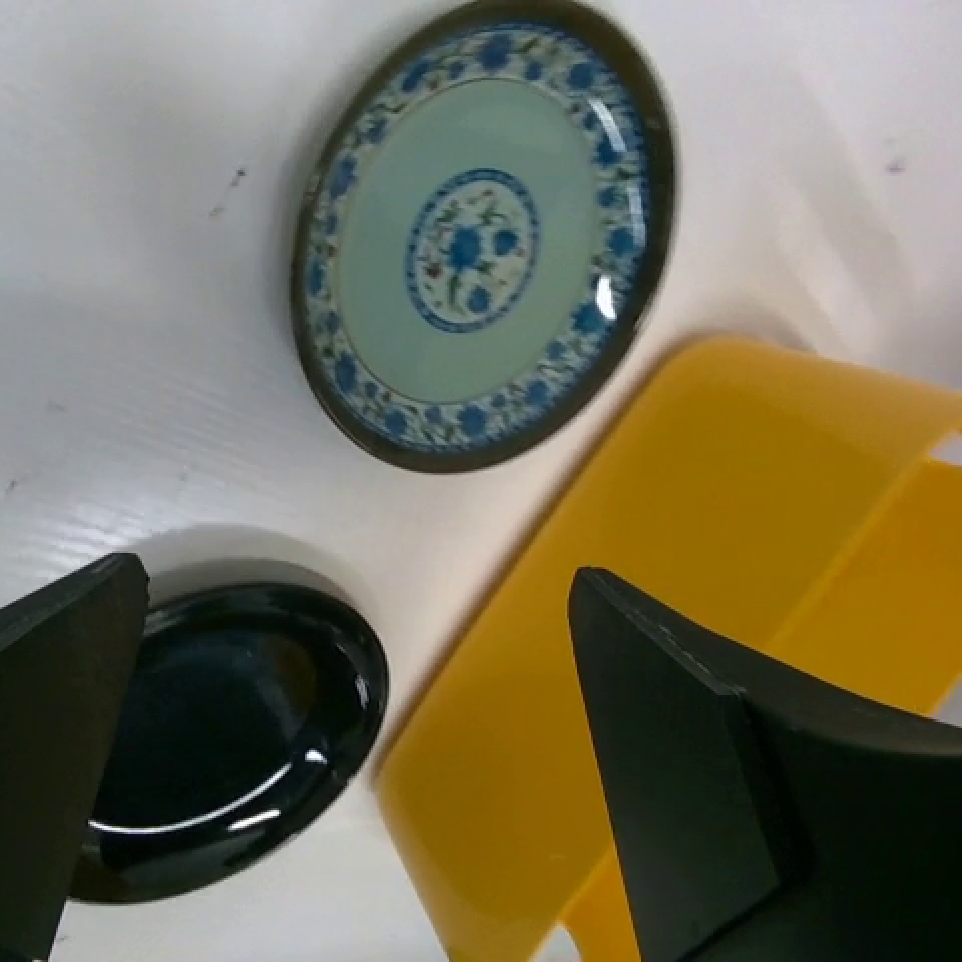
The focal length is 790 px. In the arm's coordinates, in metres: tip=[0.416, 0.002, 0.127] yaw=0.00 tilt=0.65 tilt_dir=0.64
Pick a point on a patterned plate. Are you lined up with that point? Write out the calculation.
Patterned plate: at (486, 235)
Where the gripper would land if lowered vertically: (170, 385)
Gap right in the image ≈ 0.109 m
Gap up in the image ≈ 0.033 m
Image right, in the arm's axes = (cos(yaw), sin(yaw)) = (cos(0.00), sin(0.00)) = (1.000, 0.000)
Image up, in the arm's axes = (-sin(yaw), cos(yaw)) = (0.000, 1.000)
Move = gap right × image right + gap up × image up = 0.109 × (1.000, 0.000) + 0.033 × (0.000, 1.000) = (0.109, 0.033) m
New position = tip + move = (0.416, 0.002) + (0.109, 0.033) = (0.525, 0.035) m
Length of the move = √(0.109² + 0.033²) = 0.114 m
Lined up (within 0.02 m)? 0.114 ≥ 0.02, so no
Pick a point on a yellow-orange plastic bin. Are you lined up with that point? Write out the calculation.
Yellow-orange plastic bin: at (774, 490)
Where the gripper would land if lowered vertically: (170, 385)
Gap right in the image ≈ 0.178 m
Gap up in the image ≈ -0.045 m
Image right, in the arm's axes = (cos(yaw), sin(yaw)) = (cos(0.00), sin(0.00)) = (1.000, 0.000)
Image up, in the arm's axes = (-sin(yaw), cos(yaw)) = (0.000, 1.000)
Move = gap right × image right + gap up × image up = 0.178 × (1.000, 0.000) + (-0.045) × (0.000, 1.000) = (0.178, -0.045) m
New position = tip + move = (0.416, 0.002) + (0.178, -0.045) = (0.594, -0.043) m
Length of the move = √(0.178² + (-0.045)²) = 0.184 m
Lined up (within 0.02 m)? 0.184 ≥ 0.02, so no
